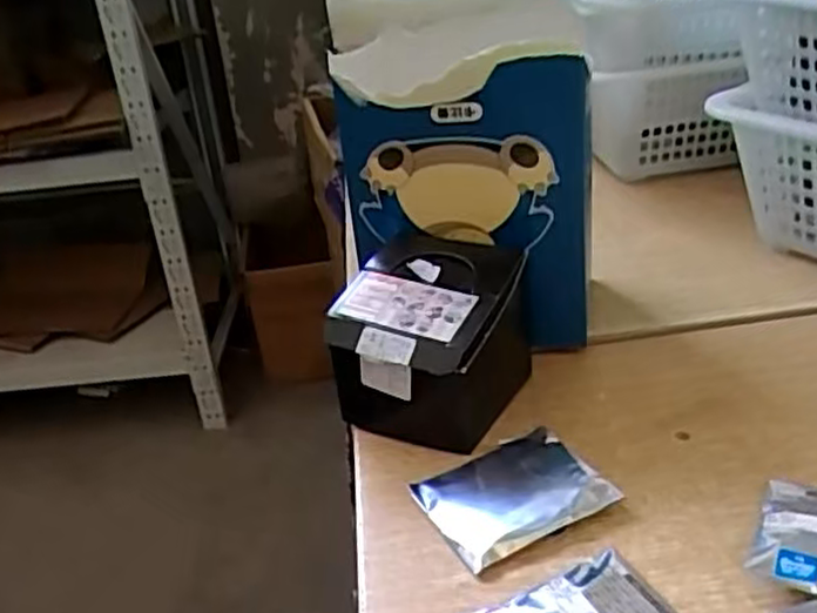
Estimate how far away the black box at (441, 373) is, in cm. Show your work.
Edges: (427, 234), (427, 447)
Physical size ≈ 11.6 cm
Apparent size = 447 − 234 = 213 px
Focal length ≈ 830 px
Depth = focal length × physical size ÷ apparent size = 830 × 11.6 ÷ 213 = 45.2 cm
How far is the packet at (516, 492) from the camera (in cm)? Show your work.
Edges: (442, 537), (586, 462)
Physical size ≈ 7.6 cm
Apparent size = √((586 − 442)² + (537 − 462)²) = 162 px
Depth = focal length × physical size ÷ apparent size = 830 × 7.6 ÷ 162 = 38.9 cm
